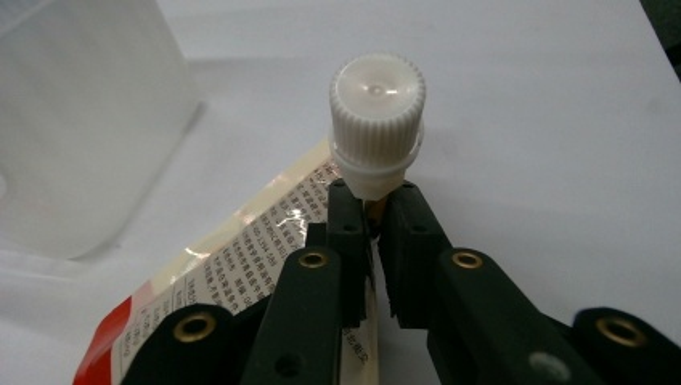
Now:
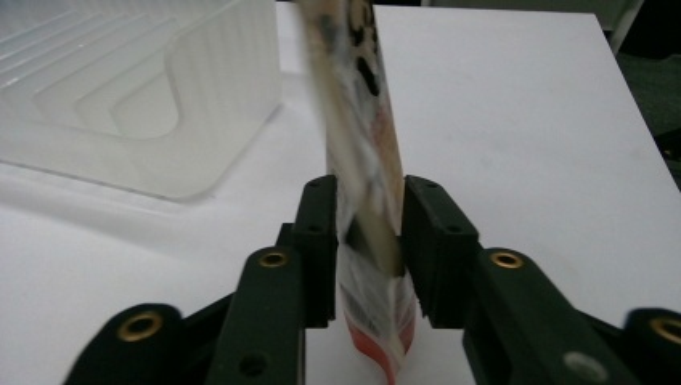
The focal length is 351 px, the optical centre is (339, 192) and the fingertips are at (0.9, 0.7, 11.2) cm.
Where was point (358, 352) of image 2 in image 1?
out of view
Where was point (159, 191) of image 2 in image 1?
[55, 252]
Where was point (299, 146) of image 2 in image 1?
[223, 160]
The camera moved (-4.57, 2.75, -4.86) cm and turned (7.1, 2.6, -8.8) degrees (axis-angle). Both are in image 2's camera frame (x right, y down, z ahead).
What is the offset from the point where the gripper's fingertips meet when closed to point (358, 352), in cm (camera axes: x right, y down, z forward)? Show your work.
Same point in image 1: out of view, so can't triangulate
Estimated depth ~ 14.5 cm
Right of the camera = (x - centre x) * depth / focal length = (358 - 339) * 14.5 / 351 = 0.8 cm
Down from the camera = (y - centre y) * depth / focal length = (352 - 192) * 14.5 / 351 = 6.6 cm
Offset = (right, down, depth) - fingertips = (0.8, 6.6, 14.5) - (0.9, 0.7, 11.2) = (-0.1, 5.9, 3.3) cm
Between the fingers? no
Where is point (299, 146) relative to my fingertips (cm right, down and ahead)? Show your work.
Same point in image 1: (223, 160)
Lens distortion: small
Corrected for the turn = (223, 160) rotated by (-7.1, -2.6, 8.8) degrees = (209, 185)
Shift in x = 209 - 299 = -90 px
Pixels from centre = 209 - 339 = -130 px
Depth = (focal length * move right - pixels from centre * move ahead) / shift = (351 * (-4.57) - (-130) * (-4.86)) / (-90) = (-1604.07 - 631.8) / (-90) = -2235.87 / (-90) = 24.8 cm
Right of the camera = (x - centre x) * depth / focal length = (299 - 339) * 24.8 / 351 = -2.8 cm
Down from the camera = (y - centre y) * depth / focal length = (146 - 192) * 24.8 / 351 = -3.3 cm
Offset = (right, down, depth) - fingertips = (-2.8, -3.3, 24.8) - (0.9, 0.7, 11.2) = (-3.7, -4.0, 13.6) cm
Between the fingers? no
